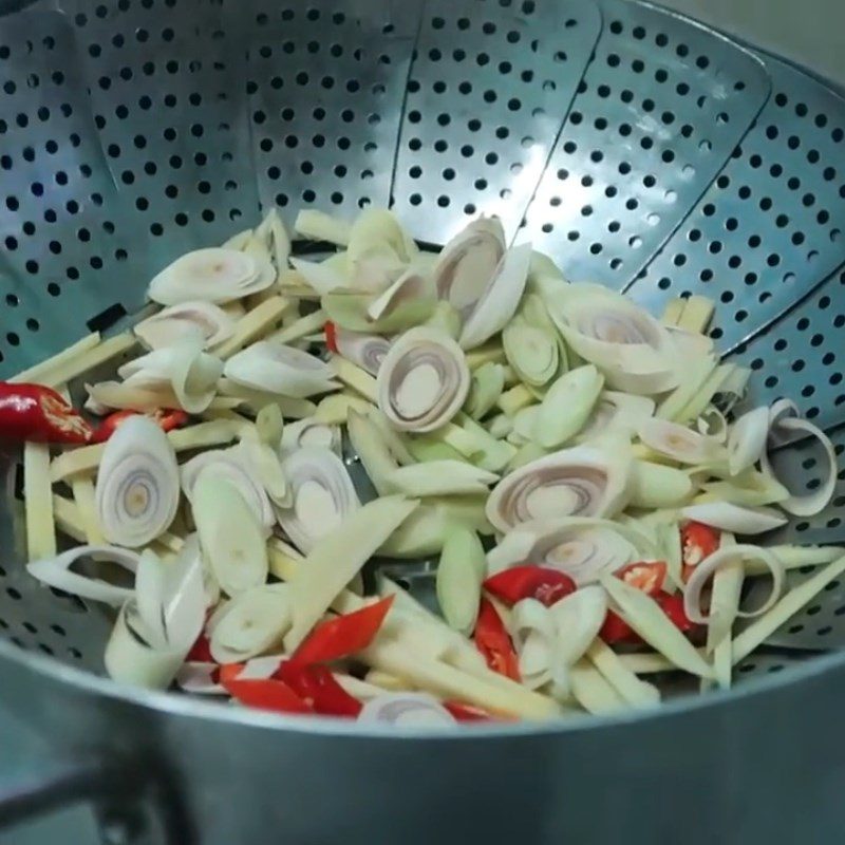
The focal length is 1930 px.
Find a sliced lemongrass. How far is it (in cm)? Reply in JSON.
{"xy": [340, 560], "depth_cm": 39.5}
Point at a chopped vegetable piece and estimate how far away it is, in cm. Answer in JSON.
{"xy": [495, 642], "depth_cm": 39.9}
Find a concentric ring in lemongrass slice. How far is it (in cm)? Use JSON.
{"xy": [136, 484], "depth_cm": 41.7}
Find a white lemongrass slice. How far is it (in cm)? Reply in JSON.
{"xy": [565, 548], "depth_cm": 41.1}
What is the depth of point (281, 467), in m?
0.423
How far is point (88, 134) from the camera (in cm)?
46.8
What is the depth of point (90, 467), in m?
0.422
